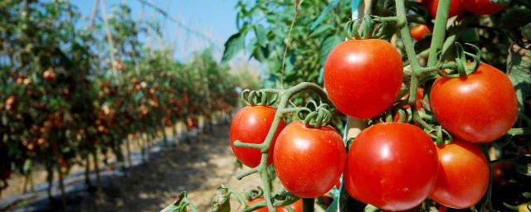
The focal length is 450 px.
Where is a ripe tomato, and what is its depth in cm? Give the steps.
Position in the image: (475, 104)
Endpoints: (431, 103), (517, 106)
Apparent span = √((517 − 431)² + (106 − 103)²) = 86 px
Real span ≈ 5.9 cm
Distance = focal length × real span / apparent span = 450 × 5.9 / 86 = 30.9 cm
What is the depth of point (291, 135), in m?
0.336
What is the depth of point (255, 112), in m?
0.382
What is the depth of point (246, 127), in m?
0.379
